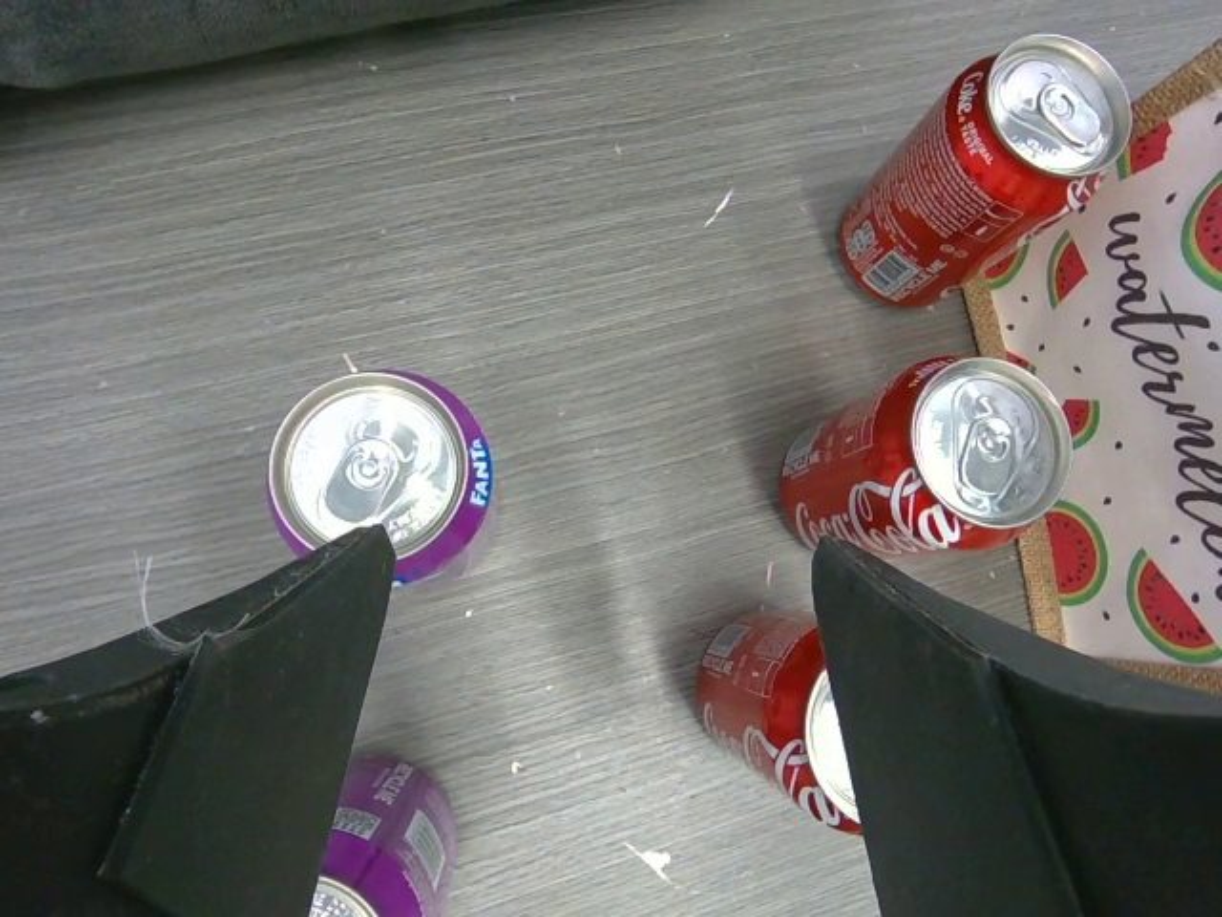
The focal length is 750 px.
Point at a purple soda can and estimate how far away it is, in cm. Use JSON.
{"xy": [379, 447], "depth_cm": 20.6}
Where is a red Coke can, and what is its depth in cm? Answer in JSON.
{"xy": [760, 682], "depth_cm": 23.2}
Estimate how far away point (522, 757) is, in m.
0.304
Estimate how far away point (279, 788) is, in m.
0.101
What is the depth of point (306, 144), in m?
0.338
